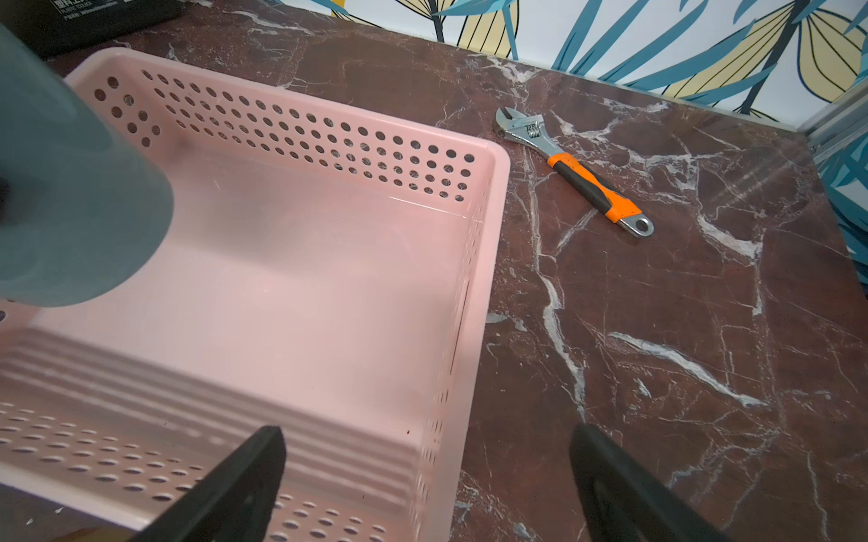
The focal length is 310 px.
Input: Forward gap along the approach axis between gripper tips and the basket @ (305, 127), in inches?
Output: Approx. 8.6 inches.
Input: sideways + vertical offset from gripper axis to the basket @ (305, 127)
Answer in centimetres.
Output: The in-plane displacement from the gripper axis to the basket @ (305, 127) amounts to 10.5 centimetres left and 7.1 centimetres up.
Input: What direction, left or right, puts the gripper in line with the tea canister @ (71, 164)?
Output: Left, judging by the image.
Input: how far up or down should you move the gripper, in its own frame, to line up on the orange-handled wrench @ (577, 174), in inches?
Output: It's 1.0 inches up.
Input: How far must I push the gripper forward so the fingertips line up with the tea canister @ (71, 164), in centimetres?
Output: 4.9 centimetres forward.
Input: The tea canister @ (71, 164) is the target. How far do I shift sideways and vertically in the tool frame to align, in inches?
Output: The gripper should go 5.0 inches left and 2.8 inches up.
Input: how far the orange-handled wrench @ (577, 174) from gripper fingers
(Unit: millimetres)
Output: Around 309 millimetres to the orange-handled wrench @ (577, 174).
